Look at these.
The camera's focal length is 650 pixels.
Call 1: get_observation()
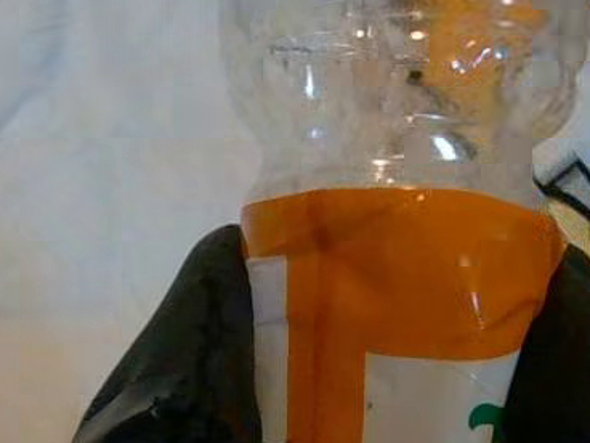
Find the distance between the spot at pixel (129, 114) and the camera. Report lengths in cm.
Looks like 28.3 centimeters.
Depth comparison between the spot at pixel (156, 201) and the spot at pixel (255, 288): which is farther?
Farther: the spot at pixel (156, 201)
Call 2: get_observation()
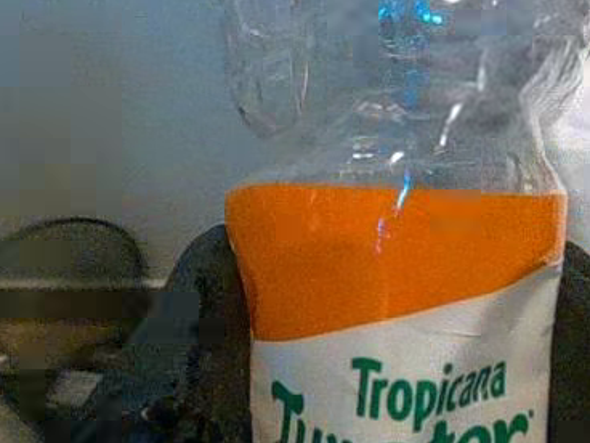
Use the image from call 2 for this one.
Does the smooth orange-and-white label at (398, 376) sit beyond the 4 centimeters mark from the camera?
yes
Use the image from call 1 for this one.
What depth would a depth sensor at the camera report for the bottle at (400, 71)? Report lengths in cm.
I'd estimate 7.8 centimeters.
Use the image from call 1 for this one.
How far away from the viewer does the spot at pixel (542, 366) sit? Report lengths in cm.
The camera is 6.5 centimeters from the spot at pixel (542, 366).
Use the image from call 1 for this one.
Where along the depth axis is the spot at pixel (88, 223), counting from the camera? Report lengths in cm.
I'd say 24.6 centimeters.
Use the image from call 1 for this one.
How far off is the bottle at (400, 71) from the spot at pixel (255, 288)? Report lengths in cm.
I'd say 3.1 centimeters.
